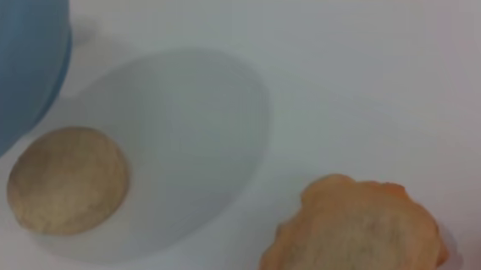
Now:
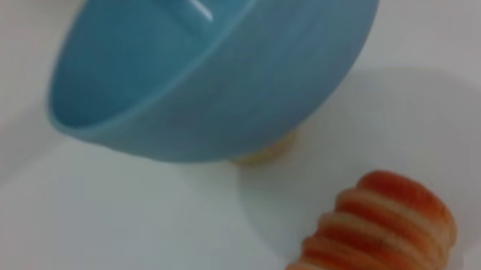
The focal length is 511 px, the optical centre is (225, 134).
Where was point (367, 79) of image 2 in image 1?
[198, 108]
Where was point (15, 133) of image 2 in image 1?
out of view
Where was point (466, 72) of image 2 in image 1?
[291, 78]
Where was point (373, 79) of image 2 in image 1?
[203, 107]
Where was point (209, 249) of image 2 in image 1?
out of view
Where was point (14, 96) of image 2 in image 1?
out of view
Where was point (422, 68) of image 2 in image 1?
[249, 83]
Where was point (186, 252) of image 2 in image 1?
out of view
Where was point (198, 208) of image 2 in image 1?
out of view
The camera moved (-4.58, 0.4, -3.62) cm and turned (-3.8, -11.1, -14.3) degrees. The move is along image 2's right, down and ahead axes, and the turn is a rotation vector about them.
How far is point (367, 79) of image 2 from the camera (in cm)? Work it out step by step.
Same point in image 1: (198, 108)
Lens distortion: small
Without the rotation = (198, 108) rotated by (3.8, 11.1, 14.3) degrees = (308, 80)
Disparity in x = 308 − 367 = -59 px
Pixels from centre = 308 − 225 = 83 px
Depth = (focal length × move right − pixels from centre × move ahead) / disparity = (511 × (-4.58) − 83 × (-3.62)) / (-59) = (-2340.38 − (-300.46)) / (-59) = -2039.92 / (-59) = 34.6 cm
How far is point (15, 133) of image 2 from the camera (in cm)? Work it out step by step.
Same point in image 1: out of view, so can't triangulate
Depth ≈ 41.5 cm
